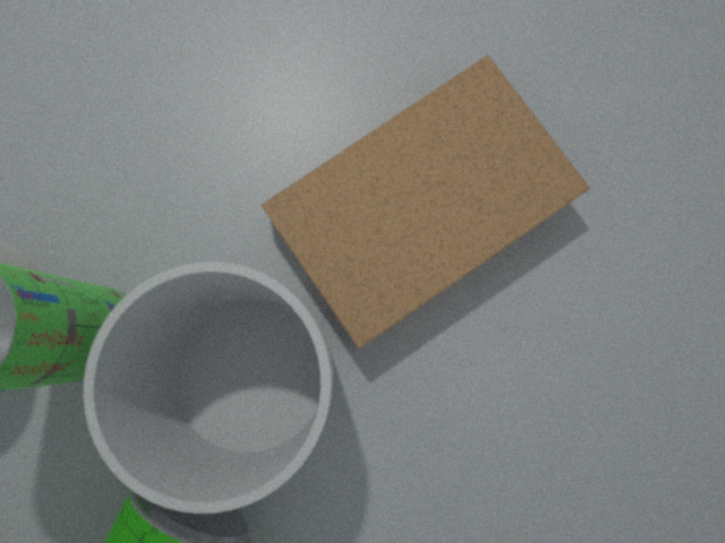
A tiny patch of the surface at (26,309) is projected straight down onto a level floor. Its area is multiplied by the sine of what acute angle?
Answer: 0 deg
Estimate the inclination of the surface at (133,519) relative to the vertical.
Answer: 51 deg
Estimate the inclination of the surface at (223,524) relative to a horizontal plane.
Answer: 90 deg
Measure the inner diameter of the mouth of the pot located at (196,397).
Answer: 96 millimetres
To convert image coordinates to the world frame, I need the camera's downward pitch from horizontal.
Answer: 83 deg
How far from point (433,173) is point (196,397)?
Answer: 186 millimetres
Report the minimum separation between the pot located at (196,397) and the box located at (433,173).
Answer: 10 millimetres
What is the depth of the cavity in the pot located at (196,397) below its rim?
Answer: 89 millimetres
